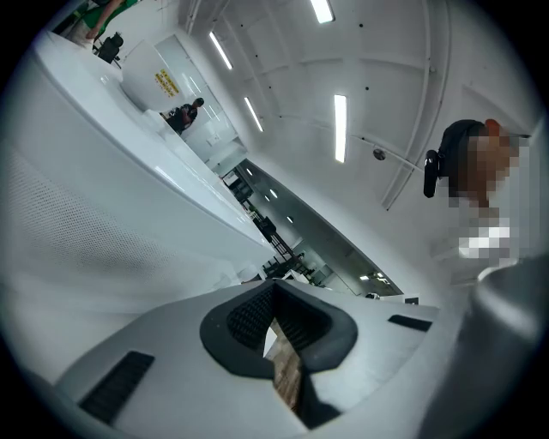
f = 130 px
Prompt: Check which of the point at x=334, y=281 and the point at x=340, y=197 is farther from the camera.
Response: The point at x=334, y=281

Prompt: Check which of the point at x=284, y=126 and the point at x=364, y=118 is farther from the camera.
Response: The point at x=284, y=126

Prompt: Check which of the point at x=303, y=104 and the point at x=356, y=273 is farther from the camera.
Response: The point at x=356, y=273

